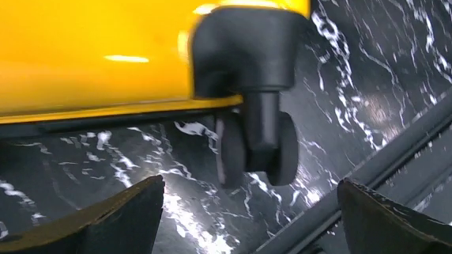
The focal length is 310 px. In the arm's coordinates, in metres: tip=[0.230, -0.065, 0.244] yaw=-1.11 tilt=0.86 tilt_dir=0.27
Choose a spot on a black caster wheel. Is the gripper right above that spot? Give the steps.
Black caster wheel: pixel (231, 157)
Going straight down, the gripper lands at: (236, 174)
Gap right in the picture ≈ -0.005 m
Gap up in the picture ≈ 0.011 m
Picture right, in the arm's axes = (cos(yaw), sin(yaw)) = (cos(-1.11), sin(-1.11)) = (0.445, -0.896)
Picture up, in the arm's axes = (-sin(yaw), cos(yaw)) = (0.896, 0.445)
Move = gap right * picture right + gap up * picture up = -0.005 * (0.445, -0.896) + 0.011 * (0.896, 0.445) = (0.008, 0.009) m
Goal = tip + move = (0.230, -0.065) + (0.008, 0.009) = (0.238, -0.056) m
Distance to move = sqrt(0.008^2 + 0.009^2) = 0.012 m
Lined up (within 0.02 m)? 0.012 < 0.02, so yes
